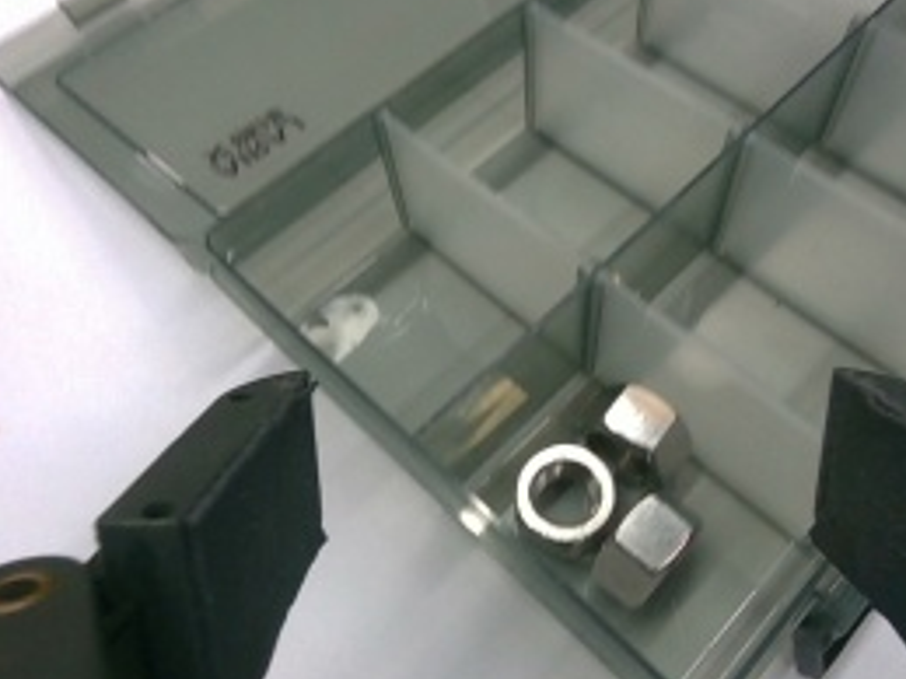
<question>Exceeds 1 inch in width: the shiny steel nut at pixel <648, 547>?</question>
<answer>Nope.</answer>
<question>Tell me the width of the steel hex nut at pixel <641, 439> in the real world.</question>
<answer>0.8 inches.</answer>
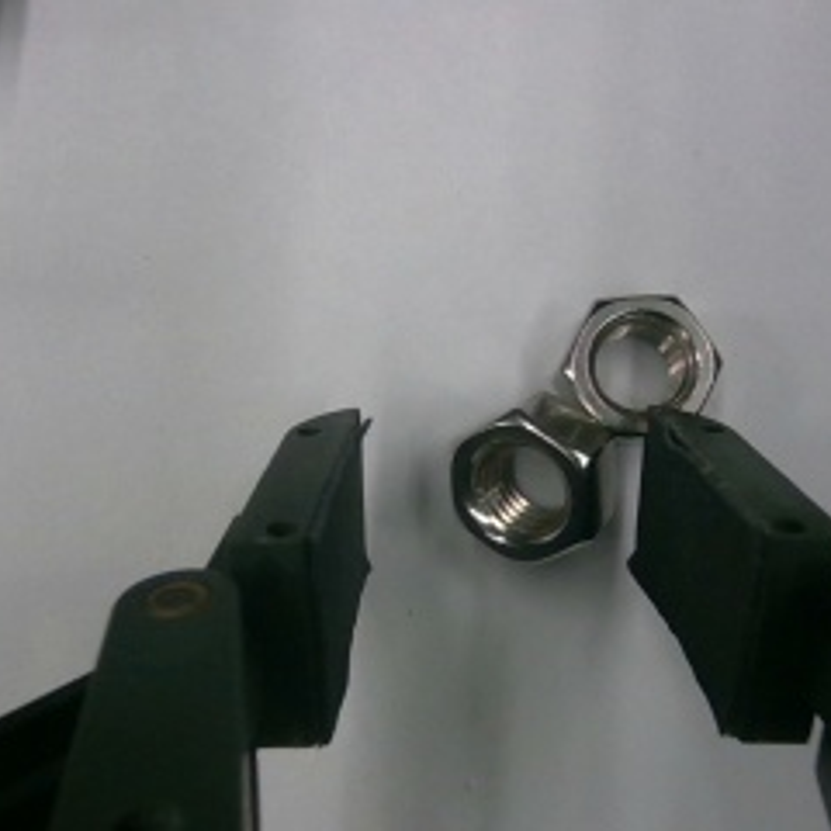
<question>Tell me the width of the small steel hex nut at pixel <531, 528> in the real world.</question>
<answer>0.9 inches.</answer>
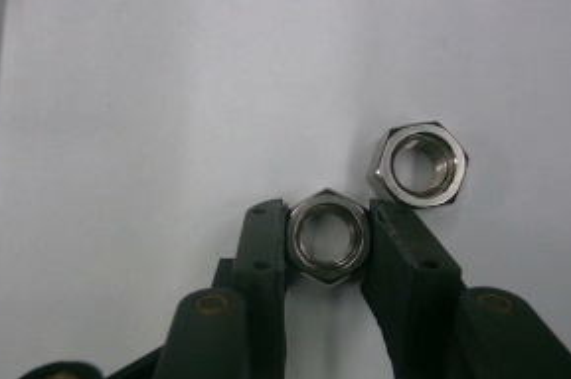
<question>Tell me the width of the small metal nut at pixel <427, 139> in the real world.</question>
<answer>0.8 inches.</answer>
